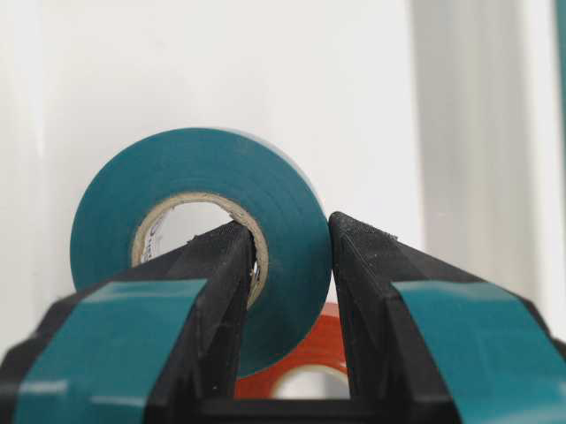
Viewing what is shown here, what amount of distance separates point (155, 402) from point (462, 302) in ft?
0.15

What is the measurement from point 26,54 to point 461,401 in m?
0.23

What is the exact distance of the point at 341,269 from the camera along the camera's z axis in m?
0.14

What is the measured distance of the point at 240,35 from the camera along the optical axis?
229 mm

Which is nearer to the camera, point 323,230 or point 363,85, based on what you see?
point 323,230

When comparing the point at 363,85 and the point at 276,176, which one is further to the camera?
the point at 363,85

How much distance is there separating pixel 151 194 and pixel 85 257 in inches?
0.91

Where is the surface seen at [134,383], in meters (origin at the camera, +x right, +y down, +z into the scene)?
(-0.017, 0.022, 0.069)

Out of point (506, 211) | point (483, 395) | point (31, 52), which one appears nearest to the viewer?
point (483, 395)

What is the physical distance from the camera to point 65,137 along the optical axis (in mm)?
243

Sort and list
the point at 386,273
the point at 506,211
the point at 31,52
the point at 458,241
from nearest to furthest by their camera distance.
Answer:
1. the point at 386,273
2. the point at 506,211
3. the point at 458,241
4. the point at 31,52

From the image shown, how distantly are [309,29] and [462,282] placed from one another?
15.3cm

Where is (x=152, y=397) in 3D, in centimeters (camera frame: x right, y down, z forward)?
(-1.5, 2.3, 6.8)

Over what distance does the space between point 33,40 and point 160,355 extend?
0.21 metres

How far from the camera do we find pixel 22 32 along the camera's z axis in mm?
240

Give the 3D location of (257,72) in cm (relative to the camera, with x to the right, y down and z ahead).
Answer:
(-0.7, -5.5, 22.8)

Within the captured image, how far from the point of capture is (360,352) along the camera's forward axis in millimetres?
114

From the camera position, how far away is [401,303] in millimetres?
88

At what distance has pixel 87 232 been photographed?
138 mm

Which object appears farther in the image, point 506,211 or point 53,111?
point 53,111

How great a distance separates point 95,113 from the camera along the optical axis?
24.1cm

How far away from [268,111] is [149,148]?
0.10 meters

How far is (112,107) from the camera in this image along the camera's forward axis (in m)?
0.24
